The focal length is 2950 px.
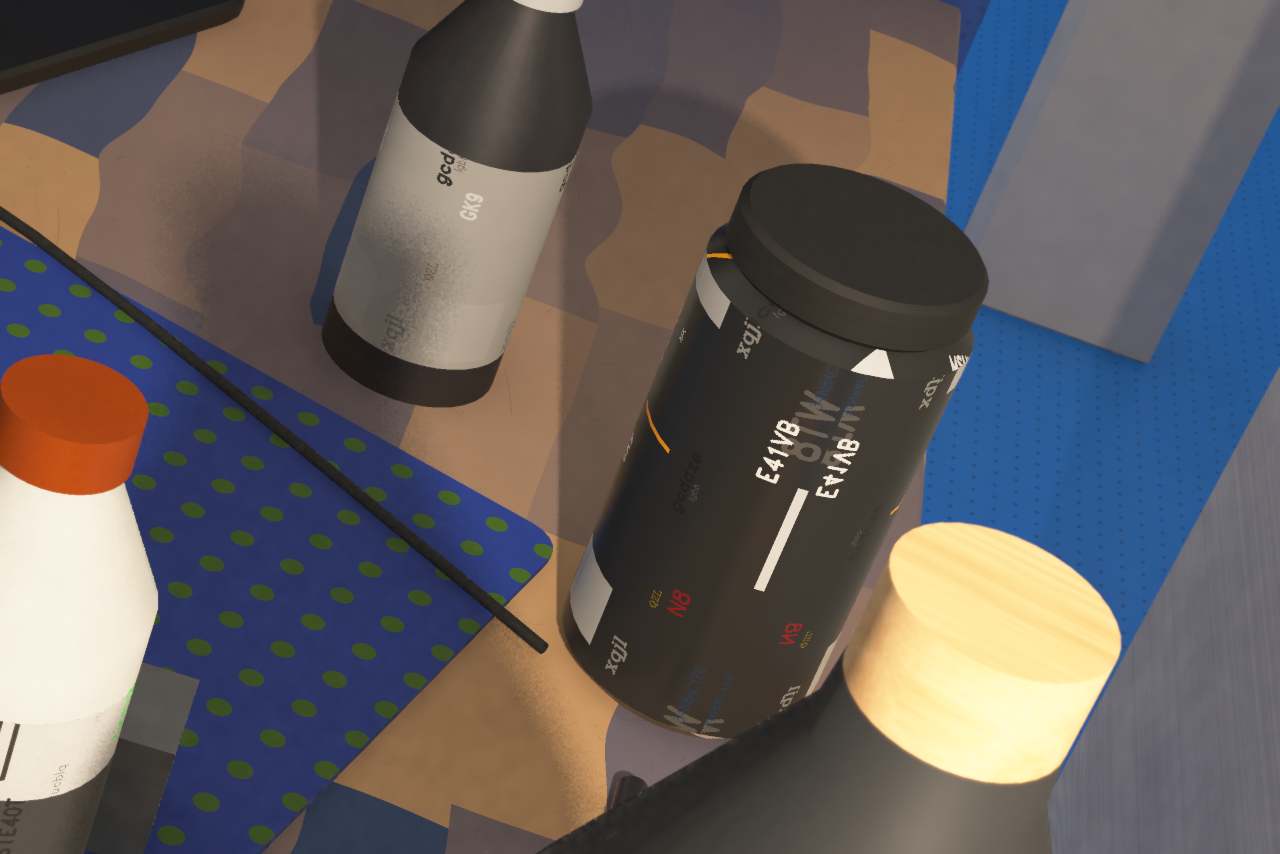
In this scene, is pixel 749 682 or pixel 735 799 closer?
pixel 735 799

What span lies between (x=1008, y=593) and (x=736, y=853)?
47 millimetres

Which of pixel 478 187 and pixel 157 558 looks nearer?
pixel 157 558

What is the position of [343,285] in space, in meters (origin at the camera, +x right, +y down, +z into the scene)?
(-0.093, -0.044, 0.923)

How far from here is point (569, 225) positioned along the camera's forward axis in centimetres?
105.1

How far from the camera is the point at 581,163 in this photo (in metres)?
1.092

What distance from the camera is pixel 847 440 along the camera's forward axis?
0.771m

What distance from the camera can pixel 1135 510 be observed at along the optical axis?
251.8cm

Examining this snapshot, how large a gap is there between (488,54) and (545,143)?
0.032 m

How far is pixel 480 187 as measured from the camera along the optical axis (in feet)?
2.891

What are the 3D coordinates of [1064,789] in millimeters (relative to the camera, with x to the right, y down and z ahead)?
(223, 191, 1549)

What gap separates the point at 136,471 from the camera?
845 millimetres

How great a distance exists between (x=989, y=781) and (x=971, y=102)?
9.150 feet

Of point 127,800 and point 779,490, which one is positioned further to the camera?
point 779,490

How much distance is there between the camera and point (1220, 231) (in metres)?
3.039

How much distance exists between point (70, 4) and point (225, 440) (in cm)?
24.2

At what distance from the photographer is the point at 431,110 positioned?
876 millimetres
